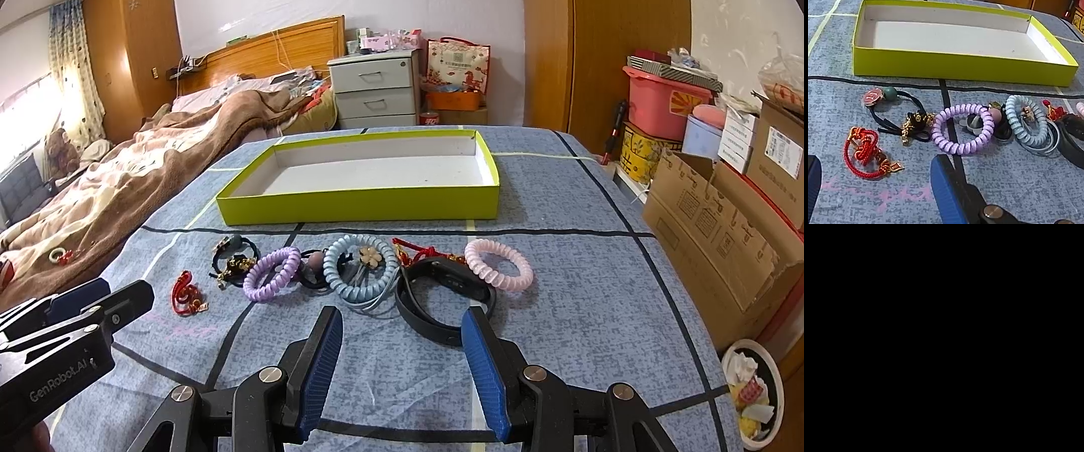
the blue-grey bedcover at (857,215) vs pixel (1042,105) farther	pixel (1042,105)
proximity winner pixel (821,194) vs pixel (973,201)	pixel (973,201)
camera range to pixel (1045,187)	20.2 cm
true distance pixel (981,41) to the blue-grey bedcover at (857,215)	28.8 cm
